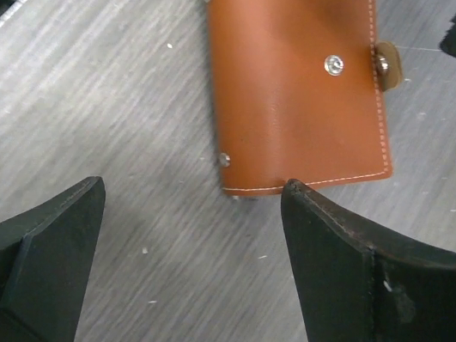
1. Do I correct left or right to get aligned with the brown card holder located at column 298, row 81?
right
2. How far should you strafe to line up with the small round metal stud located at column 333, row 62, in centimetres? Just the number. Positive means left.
-6.2
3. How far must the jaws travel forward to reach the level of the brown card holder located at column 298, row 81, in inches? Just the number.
1.5
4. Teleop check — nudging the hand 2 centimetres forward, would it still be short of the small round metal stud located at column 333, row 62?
Yes.
